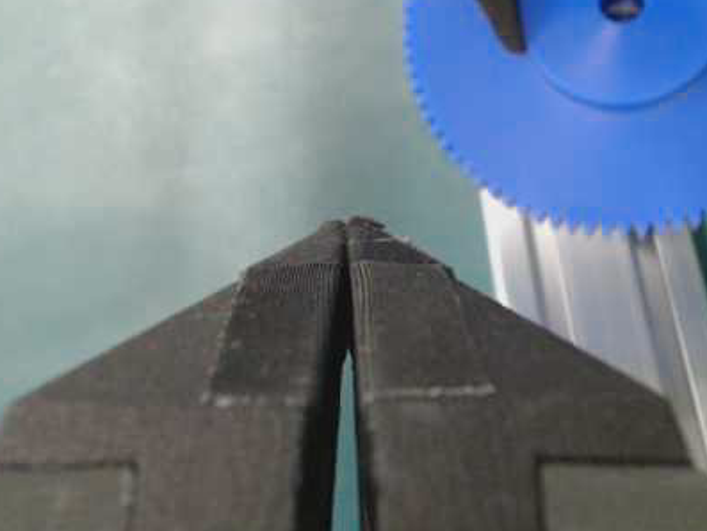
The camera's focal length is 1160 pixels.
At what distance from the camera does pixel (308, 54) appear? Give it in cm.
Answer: Approximately 42.5 cm.
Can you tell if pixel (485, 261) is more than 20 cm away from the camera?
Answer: Yes
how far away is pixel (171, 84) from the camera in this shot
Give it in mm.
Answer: That's 428 mm.
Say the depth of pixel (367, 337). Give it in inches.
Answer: 4.6 in from the camera.
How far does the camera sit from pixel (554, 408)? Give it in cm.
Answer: Its depth is about 9.3 cm.
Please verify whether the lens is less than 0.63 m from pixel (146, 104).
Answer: Yes
